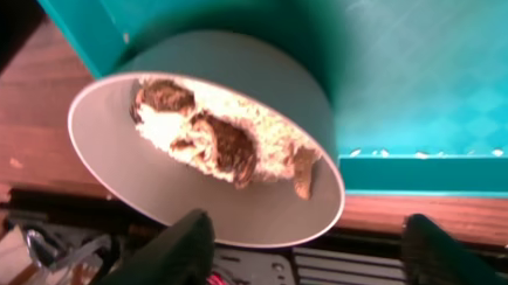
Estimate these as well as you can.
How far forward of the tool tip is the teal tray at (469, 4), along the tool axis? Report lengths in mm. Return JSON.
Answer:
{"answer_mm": 65}
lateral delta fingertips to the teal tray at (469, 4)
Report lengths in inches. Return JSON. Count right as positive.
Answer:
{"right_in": 2.3}
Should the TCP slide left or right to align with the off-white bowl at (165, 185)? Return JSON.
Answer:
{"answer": "left"}
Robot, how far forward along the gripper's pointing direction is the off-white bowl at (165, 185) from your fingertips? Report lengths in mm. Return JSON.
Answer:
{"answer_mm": 76}
